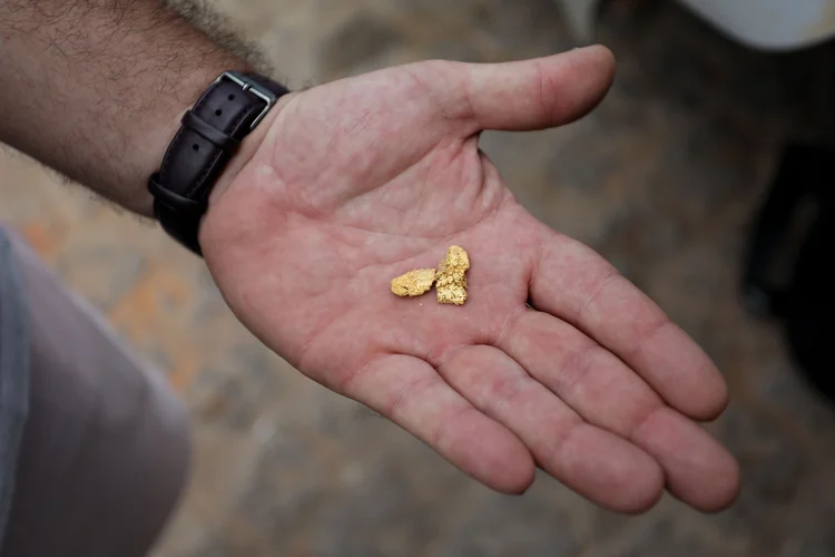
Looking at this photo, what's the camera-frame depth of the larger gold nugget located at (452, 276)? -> approximately 37.8cm
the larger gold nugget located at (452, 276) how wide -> approximately 0.9cm
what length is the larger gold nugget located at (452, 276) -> approximately 1.8cm
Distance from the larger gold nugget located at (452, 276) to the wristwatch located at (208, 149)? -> approximately 8.8cm
